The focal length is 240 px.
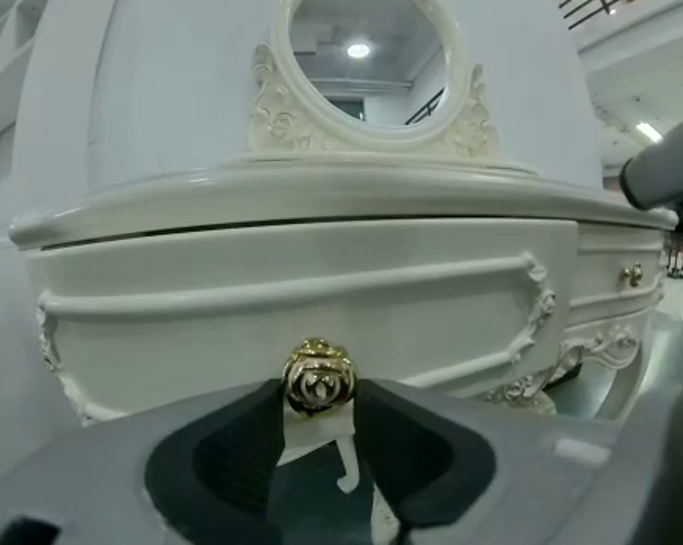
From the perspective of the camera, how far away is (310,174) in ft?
0.419

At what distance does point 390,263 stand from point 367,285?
0.056 feet

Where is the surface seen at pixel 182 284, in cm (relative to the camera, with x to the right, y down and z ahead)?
(-7.7, 0.6, 10.0)

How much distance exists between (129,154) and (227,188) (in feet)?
2.061

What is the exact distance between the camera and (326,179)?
13.0 centimetres

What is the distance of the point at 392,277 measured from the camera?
0.119 metres

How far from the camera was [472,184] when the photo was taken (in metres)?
0.151

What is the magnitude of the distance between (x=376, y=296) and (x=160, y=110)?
69.7cm

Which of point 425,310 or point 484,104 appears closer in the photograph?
point 425,310

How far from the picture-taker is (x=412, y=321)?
0.124 meters

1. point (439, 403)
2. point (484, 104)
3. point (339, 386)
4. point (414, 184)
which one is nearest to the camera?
point (439, 403)

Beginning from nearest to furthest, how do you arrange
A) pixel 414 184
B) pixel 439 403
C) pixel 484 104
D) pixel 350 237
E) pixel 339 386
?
pixel 439 403
pixel 339 386
pixel 350 237
pixel 414 184
pixel 484 104

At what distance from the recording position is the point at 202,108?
44.1 centimetres

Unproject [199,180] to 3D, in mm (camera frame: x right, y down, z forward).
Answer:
(-78, -51, 112)

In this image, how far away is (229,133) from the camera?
465mm

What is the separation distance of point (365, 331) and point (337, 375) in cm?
2.9

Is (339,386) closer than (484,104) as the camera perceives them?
Yes

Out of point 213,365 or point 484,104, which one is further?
point 484,104

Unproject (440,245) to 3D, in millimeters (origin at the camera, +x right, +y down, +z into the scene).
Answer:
(55, -15, 127)

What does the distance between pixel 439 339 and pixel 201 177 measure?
0.162 m

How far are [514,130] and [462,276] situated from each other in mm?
721

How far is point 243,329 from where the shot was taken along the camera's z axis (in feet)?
0.349

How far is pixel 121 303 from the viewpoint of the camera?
91 mm
